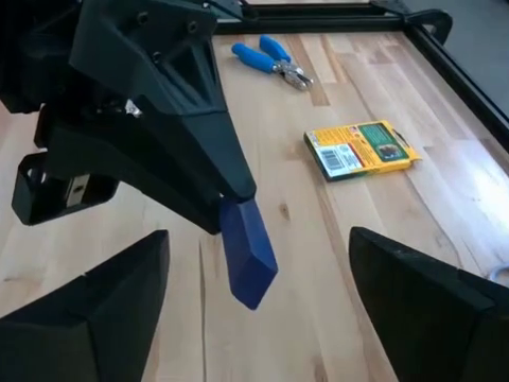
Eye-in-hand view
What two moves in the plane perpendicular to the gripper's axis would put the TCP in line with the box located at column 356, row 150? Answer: right 128mm; down 41mm
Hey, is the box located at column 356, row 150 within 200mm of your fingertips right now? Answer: no
